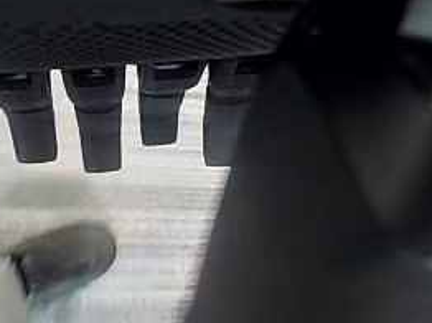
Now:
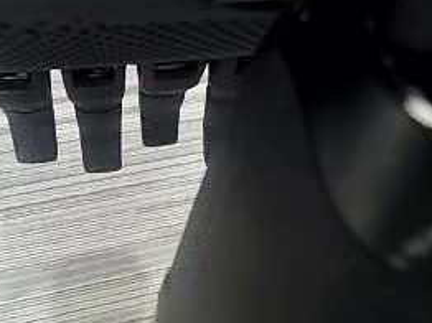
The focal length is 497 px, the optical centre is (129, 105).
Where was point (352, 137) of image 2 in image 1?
on the gripper
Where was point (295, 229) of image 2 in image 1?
on the gripper
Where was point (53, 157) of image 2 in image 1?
on the gripper
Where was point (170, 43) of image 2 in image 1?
on the gripper
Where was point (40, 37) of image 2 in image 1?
on the gripper
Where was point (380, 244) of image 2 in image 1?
on the gripper
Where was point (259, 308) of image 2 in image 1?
on the gripper
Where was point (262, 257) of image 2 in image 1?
on the gripper
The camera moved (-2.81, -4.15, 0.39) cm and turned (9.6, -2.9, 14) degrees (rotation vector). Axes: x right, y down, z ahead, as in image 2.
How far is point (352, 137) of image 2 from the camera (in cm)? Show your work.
In image 1: it moves with the camera, so can't triangulate
Depth: about 5.8 cm
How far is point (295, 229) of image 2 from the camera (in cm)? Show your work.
In image 1: it moves with the camera, so can't triangulate
Depth: about 6.5 cm
